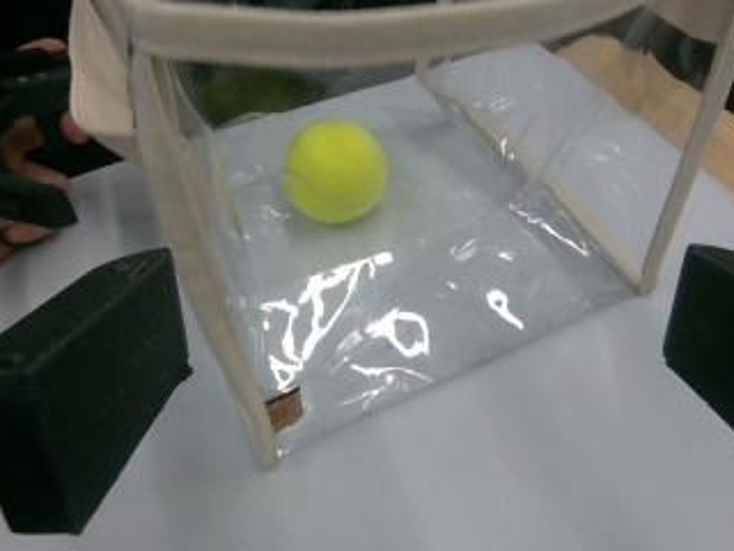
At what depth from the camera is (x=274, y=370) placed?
0.956 feet

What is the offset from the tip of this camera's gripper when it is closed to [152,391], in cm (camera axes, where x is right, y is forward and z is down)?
(-4.8, -3.1, 1.2)

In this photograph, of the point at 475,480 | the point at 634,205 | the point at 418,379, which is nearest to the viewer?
the point at 475,480

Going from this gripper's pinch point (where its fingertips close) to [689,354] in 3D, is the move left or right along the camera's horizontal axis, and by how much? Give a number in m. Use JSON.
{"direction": "right", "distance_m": 0.043}

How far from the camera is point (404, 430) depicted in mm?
263

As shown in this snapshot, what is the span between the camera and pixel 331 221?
349 millimetres

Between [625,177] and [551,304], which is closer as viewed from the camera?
[551,304]

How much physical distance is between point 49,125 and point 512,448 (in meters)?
0.335

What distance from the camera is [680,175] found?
0.246m

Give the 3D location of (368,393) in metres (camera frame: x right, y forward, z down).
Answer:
(0.001, 0.277, 0.065)

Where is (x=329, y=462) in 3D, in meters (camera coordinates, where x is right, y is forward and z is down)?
(-0.019, 0.257, 0.096)

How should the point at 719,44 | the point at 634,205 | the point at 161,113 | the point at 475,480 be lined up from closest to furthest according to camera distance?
1. the point at 161,113
2. the point at 719,44
3. the point at 475,480
4. the point at 634,205

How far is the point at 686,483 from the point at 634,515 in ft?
0.107

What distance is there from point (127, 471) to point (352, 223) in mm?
201

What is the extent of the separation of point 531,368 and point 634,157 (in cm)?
20.0

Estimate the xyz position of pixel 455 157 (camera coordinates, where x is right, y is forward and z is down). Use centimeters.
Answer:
(6.9, 38.4, -9.2)

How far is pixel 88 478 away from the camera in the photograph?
66mm

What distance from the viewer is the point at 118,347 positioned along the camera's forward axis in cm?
7.3

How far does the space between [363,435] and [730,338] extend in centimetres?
21.0

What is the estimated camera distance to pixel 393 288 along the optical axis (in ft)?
1.042

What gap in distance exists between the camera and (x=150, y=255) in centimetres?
8.6

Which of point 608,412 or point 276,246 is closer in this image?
point 608,412

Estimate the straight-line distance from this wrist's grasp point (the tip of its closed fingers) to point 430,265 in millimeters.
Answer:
216

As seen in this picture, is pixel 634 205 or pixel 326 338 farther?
pixel 634 205

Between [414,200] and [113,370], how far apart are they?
12.01 inches

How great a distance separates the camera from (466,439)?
25.8cm

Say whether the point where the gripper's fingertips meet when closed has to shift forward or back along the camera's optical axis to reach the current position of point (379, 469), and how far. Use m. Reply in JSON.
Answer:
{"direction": "forward", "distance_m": 0.141}
